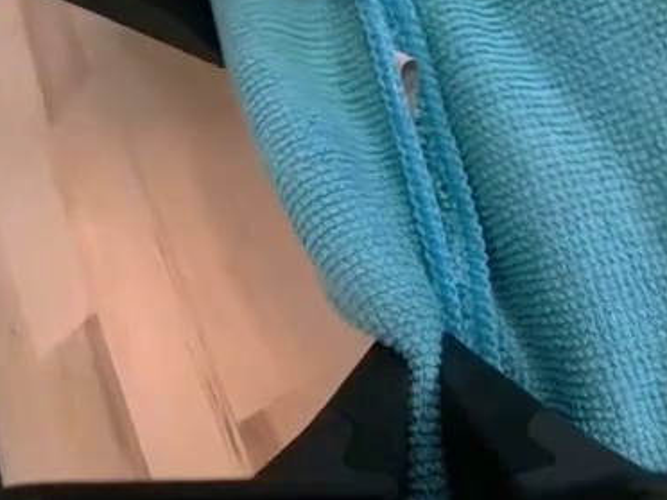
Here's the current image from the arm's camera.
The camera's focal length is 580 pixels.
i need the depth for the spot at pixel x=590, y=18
Roughly 10.8cm from the viewpoint.
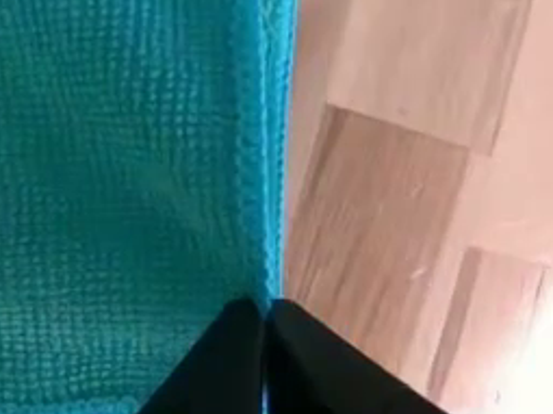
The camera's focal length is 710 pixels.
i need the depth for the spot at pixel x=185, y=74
Roughly 12.2cm from the viewpoint.
